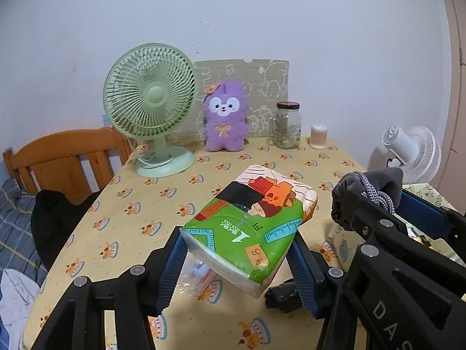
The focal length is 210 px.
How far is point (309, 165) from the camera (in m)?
0.519
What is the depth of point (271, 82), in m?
0.634
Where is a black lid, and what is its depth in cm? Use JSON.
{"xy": [283, 105], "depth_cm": 56.9}
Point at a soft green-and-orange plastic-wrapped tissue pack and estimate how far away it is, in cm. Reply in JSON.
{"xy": [242, 233], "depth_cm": 10.3}
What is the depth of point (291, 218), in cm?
10.8
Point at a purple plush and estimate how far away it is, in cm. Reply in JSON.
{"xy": [226, 105], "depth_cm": 58.5}
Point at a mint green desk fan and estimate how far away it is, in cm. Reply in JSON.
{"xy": [150, 86], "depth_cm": 35.6}
